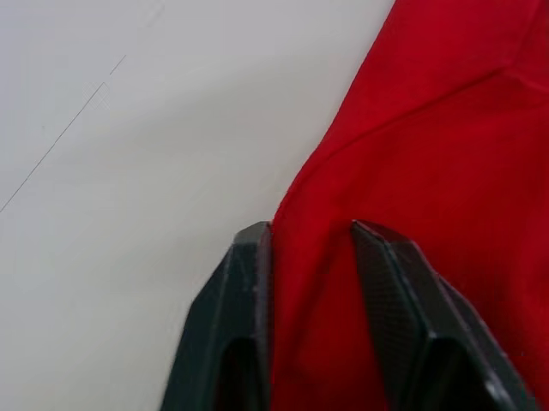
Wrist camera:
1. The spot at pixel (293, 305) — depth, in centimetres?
Measured from the camera, the spot at pixel (293, 305) is 8.5 cm away.
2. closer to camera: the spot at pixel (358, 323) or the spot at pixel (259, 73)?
Comparing how far the spot at pixel (358, 323) and the spot at pixel (259, 73) are from the camera, the nearer is the spot at pixel (358, 323).
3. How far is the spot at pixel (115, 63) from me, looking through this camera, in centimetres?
In camera coordinates, the spot at pixel (115, 63) has a depth of 16.3 cm.
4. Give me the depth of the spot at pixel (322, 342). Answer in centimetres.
The distance from the camera to the spot at pixel (322, 342) is 8.3 cm.
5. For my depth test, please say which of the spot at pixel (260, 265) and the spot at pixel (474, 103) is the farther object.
When the spot at pixel (260, 265) and the spot at pixel (474, 103) are compared by camera distance, the farther is the spot at pixel (474, 103).
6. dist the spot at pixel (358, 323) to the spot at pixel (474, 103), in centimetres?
The actual distance between the spot at pixel (358, 323) and the spot at pixel (474, 103) is close to 7.3 cm.
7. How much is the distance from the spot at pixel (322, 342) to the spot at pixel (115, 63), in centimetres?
Taking depth into account, the spot at pixel (322, 342) and the spot at pixel (115, 63) are 15.8 cm apart.
